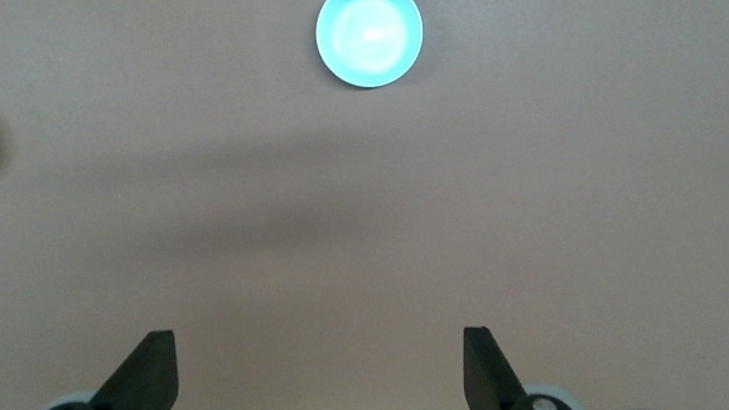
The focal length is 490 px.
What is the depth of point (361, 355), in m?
0.664
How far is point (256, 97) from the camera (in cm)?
60.9
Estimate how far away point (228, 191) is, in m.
0.633
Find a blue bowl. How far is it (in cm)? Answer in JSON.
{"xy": [370, 23], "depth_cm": 58.6}
